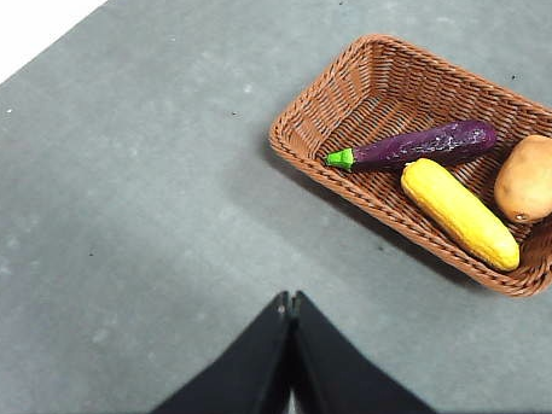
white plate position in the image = not in this picture
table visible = yes
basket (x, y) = (x=312, y=124)
